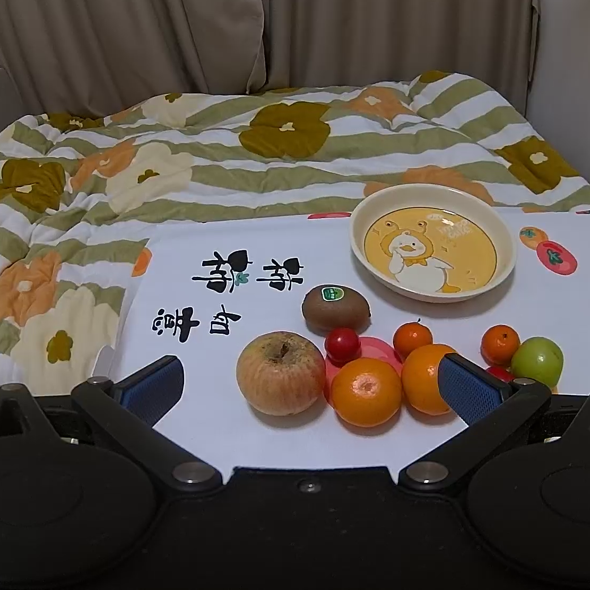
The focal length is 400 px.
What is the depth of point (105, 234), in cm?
85.0
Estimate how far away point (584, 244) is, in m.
0.455
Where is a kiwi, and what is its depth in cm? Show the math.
Position in the image: (332, 306)
Endpoints: (302, 309), (368, 306)
Apparent span = sqrt((368 - 302)^2 + (309 - 306)^2) = 66 px
Physical span ≈ 6.4 cm
Depth = focal length * physical span / apparent span = 400 * 6.4 / 66 = 38.8 cm
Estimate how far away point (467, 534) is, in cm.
4.5
